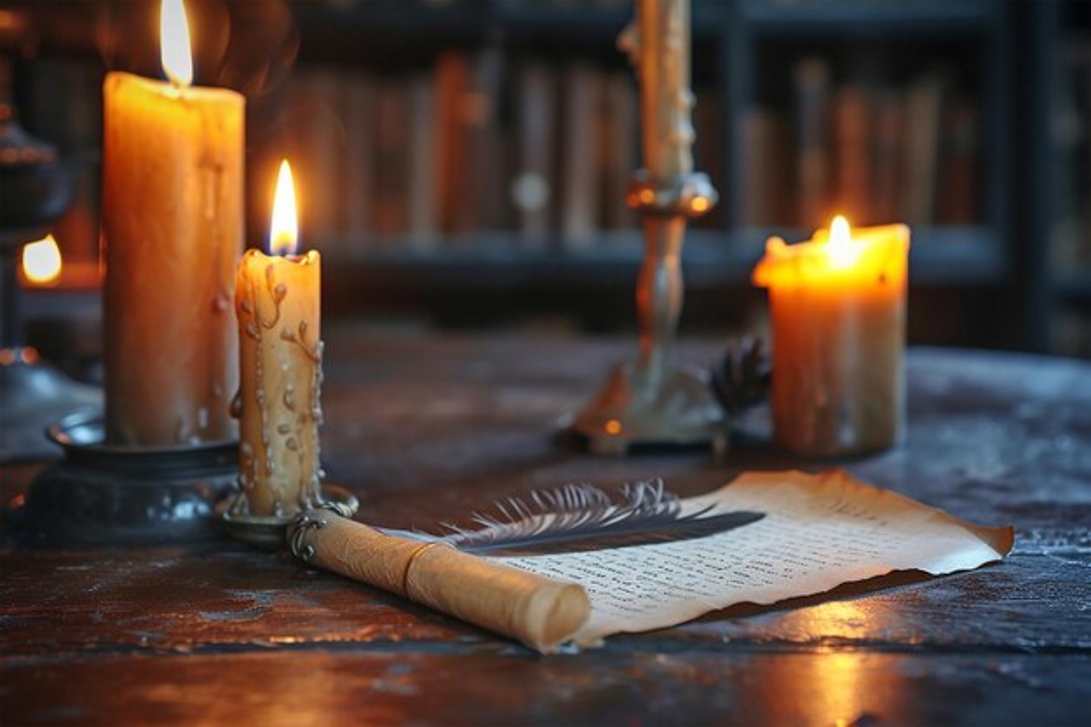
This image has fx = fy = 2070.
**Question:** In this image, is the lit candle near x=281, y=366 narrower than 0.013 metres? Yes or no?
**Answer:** no

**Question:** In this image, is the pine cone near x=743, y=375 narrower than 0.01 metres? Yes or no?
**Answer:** no

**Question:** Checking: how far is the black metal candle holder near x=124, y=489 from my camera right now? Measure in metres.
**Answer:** ~0.888 metres

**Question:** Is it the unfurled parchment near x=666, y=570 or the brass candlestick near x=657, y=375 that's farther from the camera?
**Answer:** the brass candlestick

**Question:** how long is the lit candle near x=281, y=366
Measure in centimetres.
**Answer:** ~14.4 centimetres

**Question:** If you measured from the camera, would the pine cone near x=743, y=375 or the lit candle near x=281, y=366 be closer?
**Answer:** the lit candle

